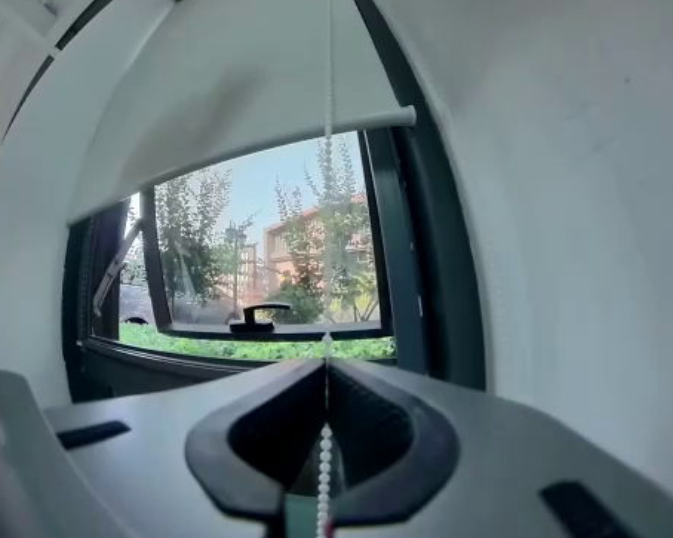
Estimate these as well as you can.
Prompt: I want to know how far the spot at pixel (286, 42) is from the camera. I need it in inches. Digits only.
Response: 11.2

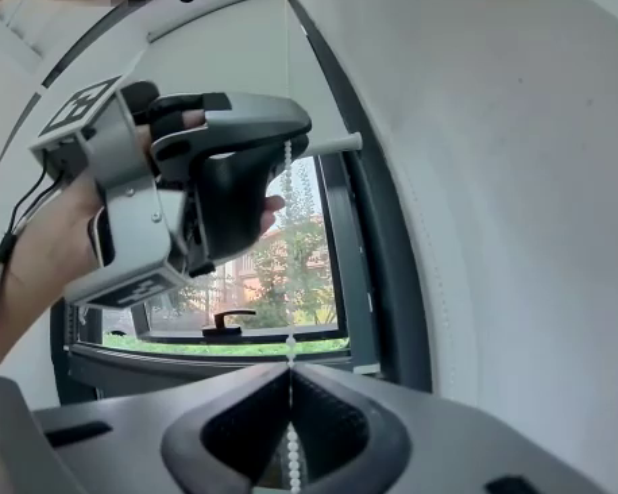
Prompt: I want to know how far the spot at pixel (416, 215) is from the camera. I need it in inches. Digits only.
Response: 8.0

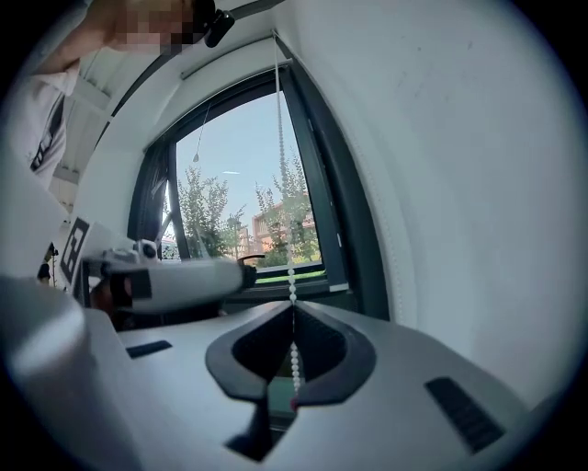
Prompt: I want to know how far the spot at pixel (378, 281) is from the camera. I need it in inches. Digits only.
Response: 6.8

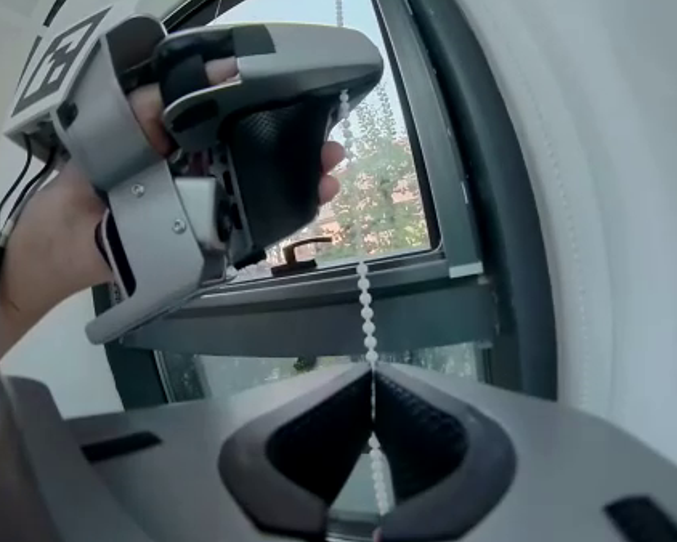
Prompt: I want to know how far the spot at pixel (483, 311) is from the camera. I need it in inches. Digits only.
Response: 8.8

